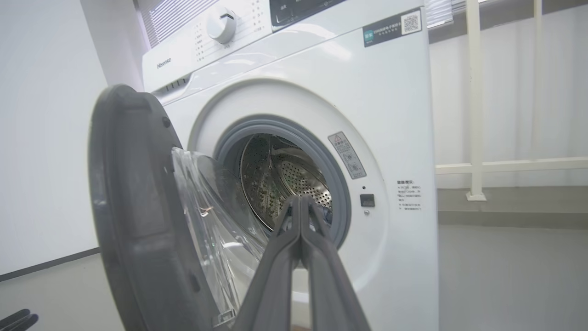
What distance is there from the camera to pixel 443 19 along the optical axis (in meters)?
0.97

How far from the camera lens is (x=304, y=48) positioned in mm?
316

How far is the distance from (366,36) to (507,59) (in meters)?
1.08

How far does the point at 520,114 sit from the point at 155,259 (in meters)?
1.38

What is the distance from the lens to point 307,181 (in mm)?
835

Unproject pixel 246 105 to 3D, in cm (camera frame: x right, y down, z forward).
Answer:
(-8.5, -14.7, 42.2)

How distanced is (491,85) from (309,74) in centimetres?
109.6

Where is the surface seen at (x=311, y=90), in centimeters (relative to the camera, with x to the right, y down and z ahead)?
(2.8, -13.5, 33.0)

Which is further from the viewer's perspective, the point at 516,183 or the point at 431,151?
the point at 516,183

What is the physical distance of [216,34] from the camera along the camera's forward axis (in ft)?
1.22

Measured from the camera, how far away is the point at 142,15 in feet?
4.70

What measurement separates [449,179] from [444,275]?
611 millimetres

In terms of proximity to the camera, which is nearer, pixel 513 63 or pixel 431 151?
pixel 431 151

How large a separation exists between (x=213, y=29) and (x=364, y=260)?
18.84 inches

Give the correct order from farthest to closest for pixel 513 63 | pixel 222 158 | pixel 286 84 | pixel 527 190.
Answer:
pixel 527 190 > pixel 513 63 > pixel 222 158 > pixel 286 84

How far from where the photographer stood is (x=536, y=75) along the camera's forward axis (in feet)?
2.82

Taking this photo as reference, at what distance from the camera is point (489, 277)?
715 millimetres

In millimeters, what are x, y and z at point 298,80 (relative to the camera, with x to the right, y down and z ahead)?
(10, -152, 334)

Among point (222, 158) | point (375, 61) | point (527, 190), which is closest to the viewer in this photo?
point (375, 61)

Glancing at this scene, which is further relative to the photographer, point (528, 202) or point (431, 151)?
point (528, 202)

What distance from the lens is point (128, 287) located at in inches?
5.78

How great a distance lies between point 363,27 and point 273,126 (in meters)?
0.20

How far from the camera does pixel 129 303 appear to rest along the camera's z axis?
0.15 metres
